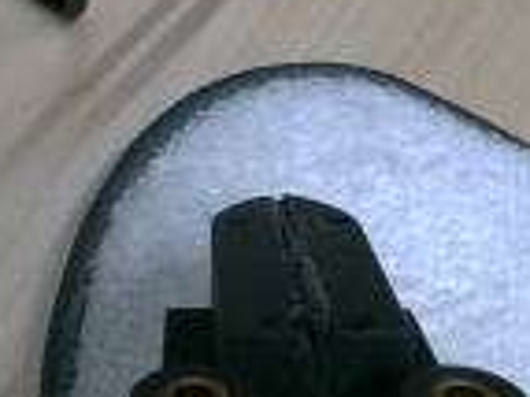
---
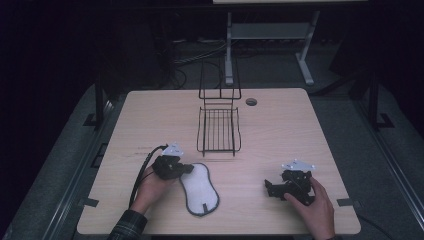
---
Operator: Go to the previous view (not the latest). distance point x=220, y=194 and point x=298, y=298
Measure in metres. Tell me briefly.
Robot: roughly 0.054 metres
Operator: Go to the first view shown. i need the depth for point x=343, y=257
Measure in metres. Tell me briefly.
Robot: Its depth is about 0.093 metres.
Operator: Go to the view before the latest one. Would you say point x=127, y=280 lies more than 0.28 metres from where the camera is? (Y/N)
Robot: N
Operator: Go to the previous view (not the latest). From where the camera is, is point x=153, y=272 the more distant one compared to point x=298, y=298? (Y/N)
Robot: Y
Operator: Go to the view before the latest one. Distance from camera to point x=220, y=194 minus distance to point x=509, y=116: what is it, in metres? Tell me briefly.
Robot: My estimate is -0.025 metres.
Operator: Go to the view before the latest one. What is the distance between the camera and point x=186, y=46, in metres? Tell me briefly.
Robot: Looks like 0.155 metres.
